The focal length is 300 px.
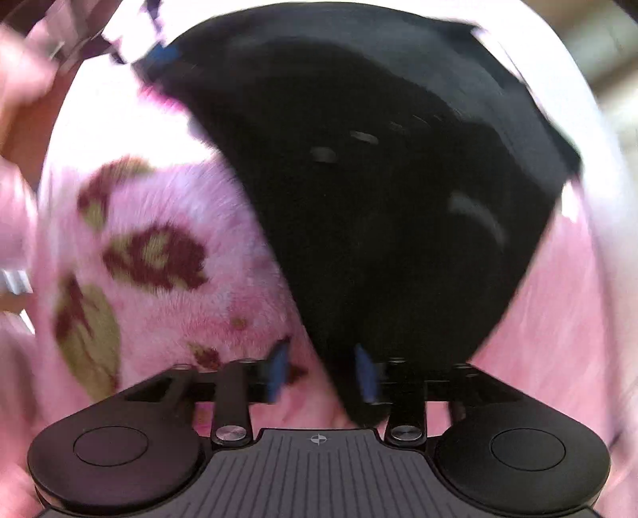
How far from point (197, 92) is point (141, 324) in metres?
0.16

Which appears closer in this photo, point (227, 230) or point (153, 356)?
point (153, 356)

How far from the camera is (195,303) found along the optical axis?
15.2 centimetres

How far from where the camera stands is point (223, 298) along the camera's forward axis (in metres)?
0.16

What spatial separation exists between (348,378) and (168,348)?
3.94 inches

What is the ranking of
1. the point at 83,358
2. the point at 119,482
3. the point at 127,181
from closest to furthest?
the point at 119,482 < the point at 83,358 < the point at 127,181

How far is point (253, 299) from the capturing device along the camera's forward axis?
16.5 centimetres

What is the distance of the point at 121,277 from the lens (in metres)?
0.14

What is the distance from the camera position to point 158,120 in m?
0.16

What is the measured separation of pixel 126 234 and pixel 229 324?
0.265 feet

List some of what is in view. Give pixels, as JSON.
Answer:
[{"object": "pale quilted cover", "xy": [590, 120]}]

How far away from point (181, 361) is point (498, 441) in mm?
148

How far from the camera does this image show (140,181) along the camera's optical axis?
0.497 feet

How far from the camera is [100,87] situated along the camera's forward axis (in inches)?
5.81

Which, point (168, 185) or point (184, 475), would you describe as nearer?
point (184, 475)

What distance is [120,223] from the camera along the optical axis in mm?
143

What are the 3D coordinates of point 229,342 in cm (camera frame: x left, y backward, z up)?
(5.0, -15.5, -3.7)

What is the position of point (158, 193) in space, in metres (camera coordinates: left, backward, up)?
(0.097, -0.155, 0.050)
